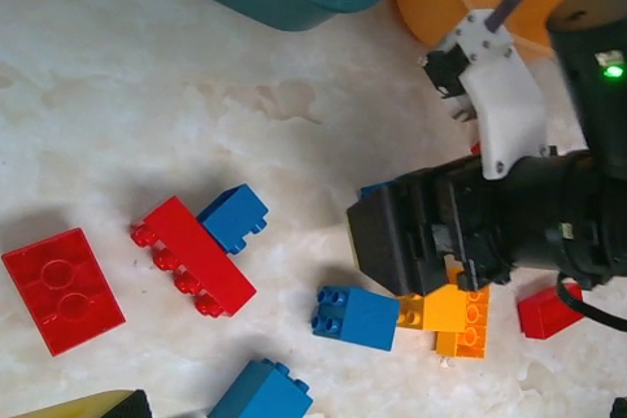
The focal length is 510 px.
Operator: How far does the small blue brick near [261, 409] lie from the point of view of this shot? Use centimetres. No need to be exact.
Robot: 26 centimetres.
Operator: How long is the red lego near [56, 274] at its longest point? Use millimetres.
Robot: 46 millimetres.
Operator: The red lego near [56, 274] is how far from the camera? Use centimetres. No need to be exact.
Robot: 22 centimetres.
